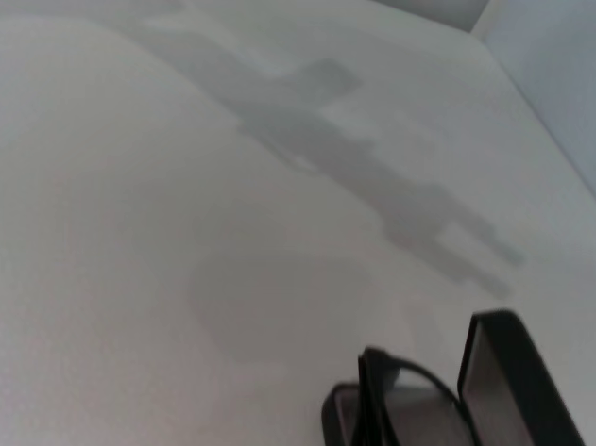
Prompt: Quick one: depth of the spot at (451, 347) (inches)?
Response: About 12.6 inches

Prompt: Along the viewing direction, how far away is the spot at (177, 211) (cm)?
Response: About 31.6 centimeters

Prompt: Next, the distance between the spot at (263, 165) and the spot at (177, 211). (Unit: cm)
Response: About 8.1 centimeters

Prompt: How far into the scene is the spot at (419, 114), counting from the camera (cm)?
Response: About 51.9 centimeters

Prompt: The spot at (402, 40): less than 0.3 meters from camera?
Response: No

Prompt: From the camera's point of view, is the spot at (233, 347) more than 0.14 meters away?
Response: Yes

